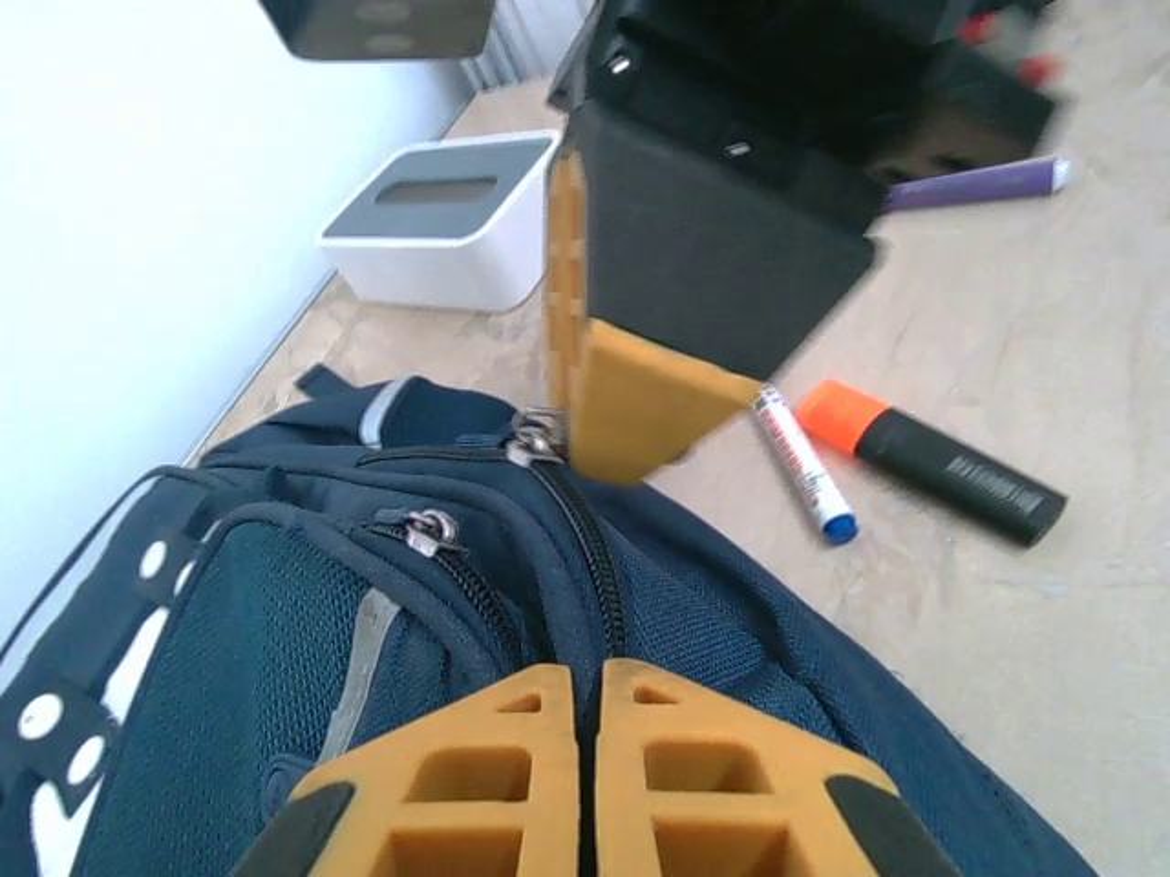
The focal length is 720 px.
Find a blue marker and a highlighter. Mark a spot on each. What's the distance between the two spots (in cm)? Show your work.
Blue marker: at (827, 503), depth ≈ 28.7 cm
Highlighter: at (847, 419), depth ≈ 30.7 cm
Gap across the image ≈ 3.8 cm
Depth gap = 30.7 − 28.7 = 2.0 cm
Distance = √(gap across the image² + depth gap²) = √(3.8² + 2.0²) = 4.3 cm
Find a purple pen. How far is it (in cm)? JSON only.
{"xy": [1042, 178], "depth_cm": 35.8}
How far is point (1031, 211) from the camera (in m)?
0.36
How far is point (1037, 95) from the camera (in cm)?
10.7
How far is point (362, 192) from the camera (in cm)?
55.6
